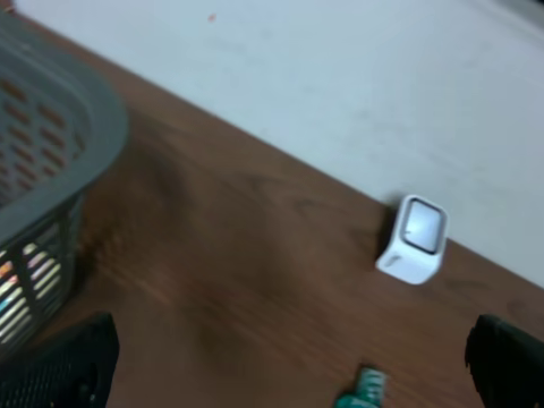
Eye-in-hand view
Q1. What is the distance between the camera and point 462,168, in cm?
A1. 58.8cm

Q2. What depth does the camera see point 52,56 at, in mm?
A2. 258mm

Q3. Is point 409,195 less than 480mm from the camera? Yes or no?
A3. No

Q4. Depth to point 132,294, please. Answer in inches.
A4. 18.1in

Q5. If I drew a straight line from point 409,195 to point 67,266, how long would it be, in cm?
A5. 49.0cm

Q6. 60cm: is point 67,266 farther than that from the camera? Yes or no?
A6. No

